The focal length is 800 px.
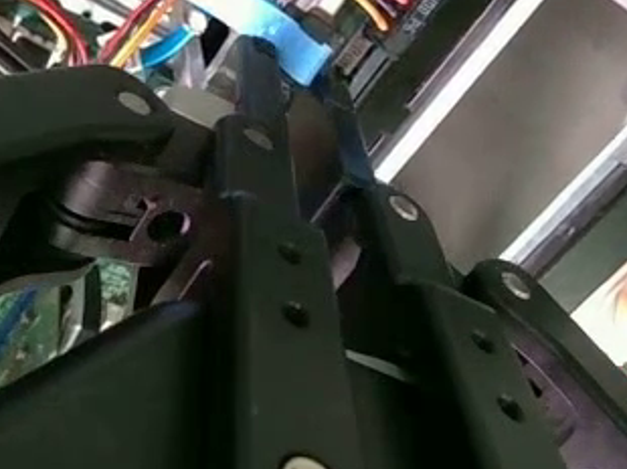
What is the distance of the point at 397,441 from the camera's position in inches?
3.48

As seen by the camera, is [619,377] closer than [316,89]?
Yes

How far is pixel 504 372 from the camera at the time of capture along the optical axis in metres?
0.095

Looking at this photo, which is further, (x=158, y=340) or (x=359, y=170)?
(x=359, y=170)

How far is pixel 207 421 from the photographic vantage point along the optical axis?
0.075 metres

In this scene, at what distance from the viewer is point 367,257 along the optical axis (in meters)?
0.119

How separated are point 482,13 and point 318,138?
0.243 feet

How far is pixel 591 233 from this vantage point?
0.219 metres

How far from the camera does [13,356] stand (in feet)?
1.247

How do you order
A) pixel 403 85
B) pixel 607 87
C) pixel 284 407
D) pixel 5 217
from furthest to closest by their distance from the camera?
1. pixel 607 87
2. pixel 403 85
3. pixel 5 217
4. pixel 284 407

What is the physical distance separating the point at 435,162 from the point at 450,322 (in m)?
0.221

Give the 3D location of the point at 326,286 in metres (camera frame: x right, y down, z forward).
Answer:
(0.001, 0.006, 0.092)

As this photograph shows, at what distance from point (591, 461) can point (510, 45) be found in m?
0.214

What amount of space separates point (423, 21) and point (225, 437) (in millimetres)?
136

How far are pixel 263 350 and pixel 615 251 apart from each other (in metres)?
0.169

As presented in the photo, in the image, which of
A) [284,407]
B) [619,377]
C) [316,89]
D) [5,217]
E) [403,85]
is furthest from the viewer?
[403,85]

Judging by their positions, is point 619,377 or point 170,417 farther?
point 619,377

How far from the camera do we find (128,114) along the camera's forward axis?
0.344 feet

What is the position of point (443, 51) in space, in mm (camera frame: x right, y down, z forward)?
(33, -46, 202)

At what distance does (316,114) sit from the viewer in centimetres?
15.3

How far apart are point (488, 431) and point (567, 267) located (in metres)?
0.150

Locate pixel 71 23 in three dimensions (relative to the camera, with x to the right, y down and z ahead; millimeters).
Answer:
(-80, -70, 253)

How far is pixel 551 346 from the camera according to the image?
0.387 feet
